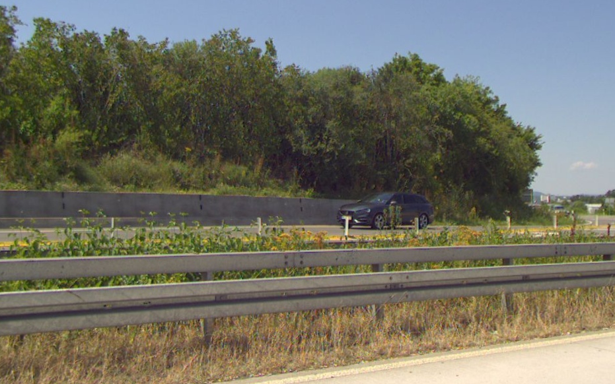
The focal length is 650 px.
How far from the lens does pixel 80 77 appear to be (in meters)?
23.6

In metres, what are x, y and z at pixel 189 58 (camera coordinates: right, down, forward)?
(-4.97, -5.41, 27.13)

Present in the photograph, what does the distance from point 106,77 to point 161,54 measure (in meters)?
2.99

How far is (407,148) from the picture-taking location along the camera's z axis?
3651cm

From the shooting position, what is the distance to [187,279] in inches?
260

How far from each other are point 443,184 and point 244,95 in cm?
1723

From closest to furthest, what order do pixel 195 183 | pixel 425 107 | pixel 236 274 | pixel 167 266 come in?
1. pixel 167 266
2. pixel 236 274
3. pixel 195 183
4. pixel 425 107

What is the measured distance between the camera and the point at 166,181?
923 inches

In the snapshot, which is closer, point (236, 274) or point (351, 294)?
point (351, 294)

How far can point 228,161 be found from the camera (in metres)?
25.5

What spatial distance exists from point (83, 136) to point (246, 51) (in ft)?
29.6

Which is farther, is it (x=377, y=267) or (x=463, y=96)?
(x=463, y=96)

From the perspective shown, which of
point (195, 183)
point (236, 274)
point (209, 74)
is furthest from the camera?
point (209, 74)

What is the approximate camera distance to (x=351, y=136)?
1290 inches

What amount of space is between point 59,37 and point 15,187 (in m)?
7.46

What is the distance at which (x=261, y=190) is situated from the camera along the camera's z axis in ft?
84.9

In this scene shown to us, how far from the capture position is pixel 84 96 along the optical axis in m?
26.5

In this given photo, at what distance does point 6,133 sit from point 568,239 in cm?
1874

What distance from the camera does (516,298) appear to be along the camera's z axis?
8.22 metres

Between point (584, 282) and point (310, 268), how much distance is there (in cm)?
422

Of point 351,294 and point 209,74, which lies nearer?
point 351,294

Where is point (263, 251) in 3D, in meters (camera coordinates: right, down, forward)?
(-0.43, 0.55, 6.24)

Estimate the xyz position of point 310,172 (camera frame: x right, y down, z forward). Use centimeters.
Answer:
(10, -90, 3077)
